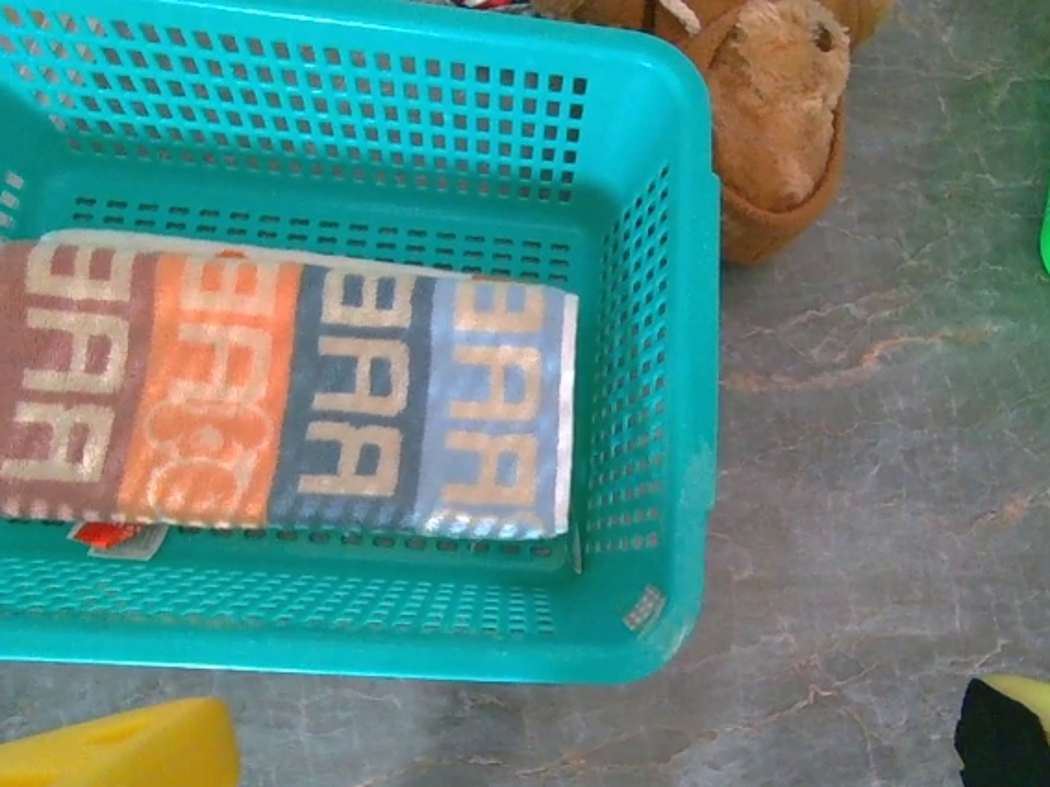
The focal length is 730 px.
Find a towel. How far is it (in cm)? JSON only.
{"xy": [187, 387], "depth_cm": 31.9}
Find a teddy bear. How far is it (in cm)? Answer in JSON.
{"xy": [771, 60], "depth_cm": 31.4}
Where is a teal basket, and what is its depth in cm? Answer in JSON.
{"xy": [528, 149], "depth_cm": 35.5}
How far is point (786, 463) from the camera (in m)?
0.385
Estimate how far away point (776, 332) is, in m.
0.400
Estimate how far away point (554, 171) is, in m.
0.362
